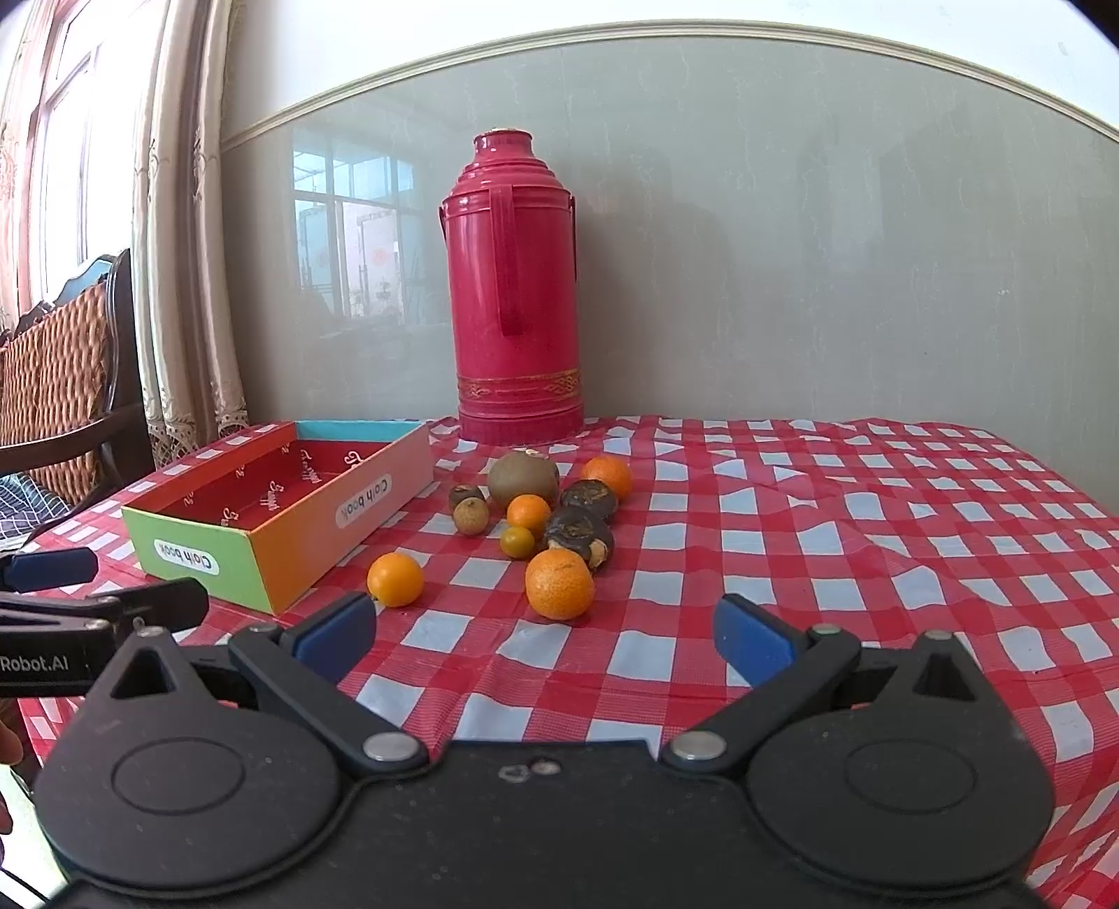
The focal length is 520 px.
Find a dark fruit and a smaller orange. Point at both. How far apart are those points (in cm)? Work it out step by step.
Dark fruit: pixel (573, 528), depth ≈ 32.1 cm
Smaller orange: pixel (608, 468), depth ≈ 40.4 cm
Difference across the image ≈ 4.9 cm
Depth difference = 40.4 − 32.1 = 8.3 cm
Total distance = √(difference across the image² + depth difference²) = √(4.9² + 8.3²) = 9.6 cm
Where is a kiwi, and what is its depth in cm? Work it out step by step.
Location: (518, 471)
Edge pixels: (487, 484), (559, 475)
Size in the image = √((559 − 487)² + (484 − 475)²) = 73 px
Real size ≈ 5.8 cm
Depth = focal length × real size / size in the image = 520 × 5.8 / 73 = 41.3 cm
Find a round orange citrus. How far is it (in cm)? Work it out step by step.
Location: (557, 575)
Edge pixels: (559, 548), (559, 620)
Size in the image = 620 − 548 = 72 px
Real size ≈ 3.7 cm
Depth = focal length × real size / size in the image = 520 × 3.7 / 72 = 26.7 cm
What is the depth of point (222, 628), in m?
0.26
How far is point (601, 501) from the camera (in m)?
0.37
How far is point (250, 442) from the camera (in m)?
0.45
